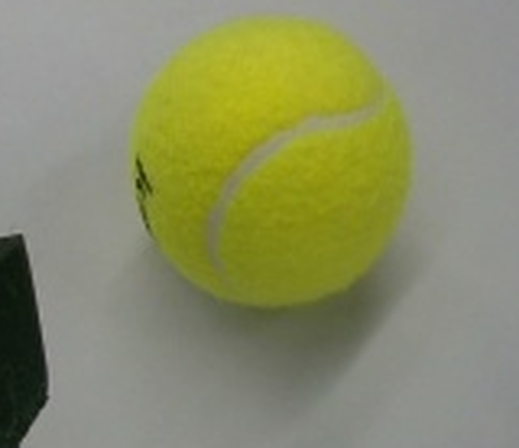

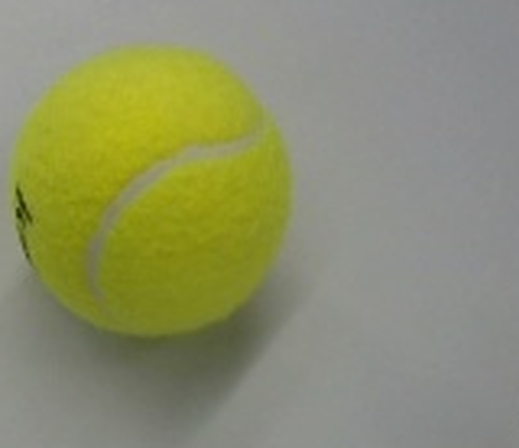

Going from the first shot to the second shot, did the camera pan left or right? right
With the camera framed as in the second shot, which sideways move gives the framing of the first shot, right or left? left
